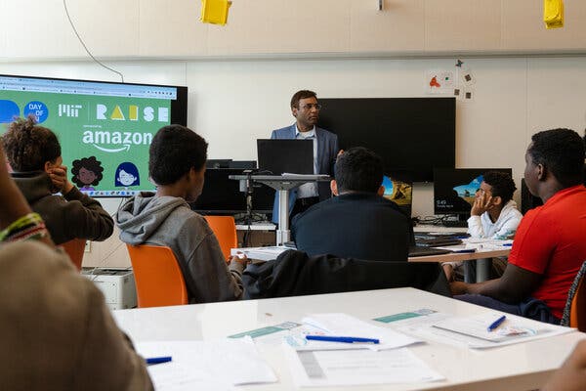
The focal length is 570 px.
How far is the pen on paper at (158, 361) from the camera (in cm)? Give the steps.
Endpoints: (145, 362), (172, 358)
Physical size ≈ 4.3 cm
Size in pixels = √((172 - 145)² + (362 - 358)²) = 27 px
Depth = focal length × physical size / size in pixels = 570 × 4.3 / 27 = 90.8 cm
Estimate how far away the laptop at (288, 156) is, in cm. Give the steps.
Endpoints: (257, 156), (313, 156)
Physical size ≈ 36.7 cm
Size in pixels = 313 - 257 = 56 px
Depth = focal length × physical size / size in pixels = 570 × 36.7 / 56 = 373.6 cm
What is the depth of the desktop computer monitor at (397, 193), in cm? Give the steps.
Endpoints: (385, 175), (410, 216)
Physical size ≈ 41.5 cm
Size in pixels = √((410 - 385)² + (216 - 175)²) = 48 px
Depth = focal length × physical size / size in pixels = 570 × 41.5 / 48 = 492.8 cm
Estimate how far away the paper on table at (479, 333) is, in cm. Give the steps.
Endpoints: (421, 337), (572, 328)
Physical size ≈ 29.7 cm
Size in pixels = √((572 - 421)² + (337 - 328)²) = 151 px
Depth = focal length × physical size / size in pixels = 570 × 29.7 / 151 = 112.1 cm
